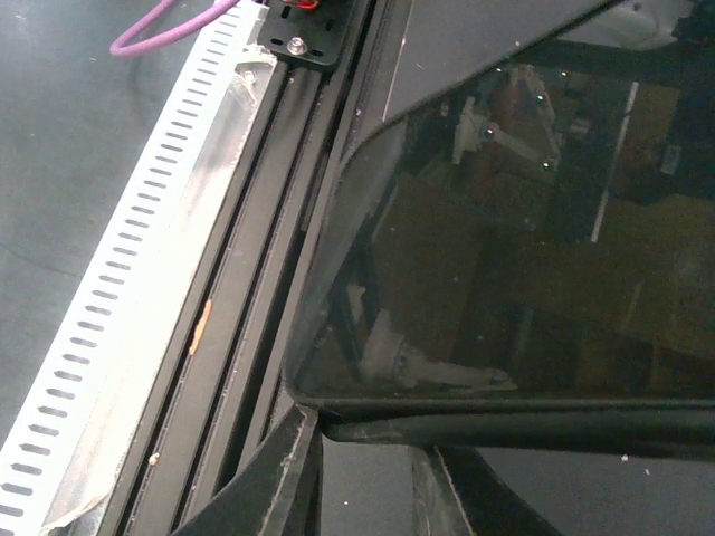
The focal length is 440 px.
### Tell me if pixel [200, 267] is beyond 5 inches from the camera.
yes

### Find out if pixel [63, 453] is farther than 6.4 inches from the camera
yes

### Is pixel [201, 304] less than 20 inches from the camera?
yes

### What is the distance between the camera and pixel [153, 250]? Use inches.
12.1 inches

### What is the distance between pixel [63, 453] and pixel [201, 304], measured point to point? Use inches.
4.7 inches

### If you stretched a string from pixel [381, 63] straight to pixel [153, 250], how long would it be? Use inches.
10.0 inches

